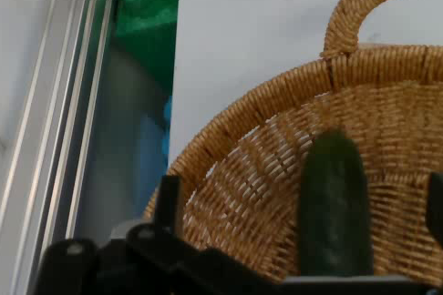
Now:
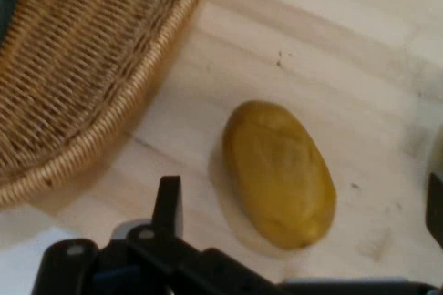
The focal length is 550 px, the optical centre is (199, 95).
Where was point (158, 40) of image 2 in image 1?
out of view
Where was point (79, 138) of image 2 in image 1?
out of view
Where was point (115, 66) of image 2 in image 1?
out of view
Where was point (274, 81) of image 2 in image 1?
out of view
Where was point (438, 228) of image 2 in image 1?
on the gripper
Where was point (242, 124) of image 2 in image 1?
out of view
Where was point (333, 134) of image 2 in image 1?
out of view
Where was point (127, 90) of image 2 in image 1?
out of view
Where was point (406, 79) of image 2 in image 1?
out of view
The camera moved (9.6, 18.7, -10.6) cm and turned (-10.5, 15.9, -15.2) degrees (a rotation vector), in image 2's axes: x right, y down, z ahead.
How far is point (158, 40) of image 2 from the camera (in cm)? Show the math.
Same point in image 1: out of view, so can't triangulate
Depth: about 31.2 cm
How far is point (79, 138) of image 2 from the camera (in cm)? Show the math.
Same point in image 1: out of view, so can't triangulate
Depth: about 28.8 cm
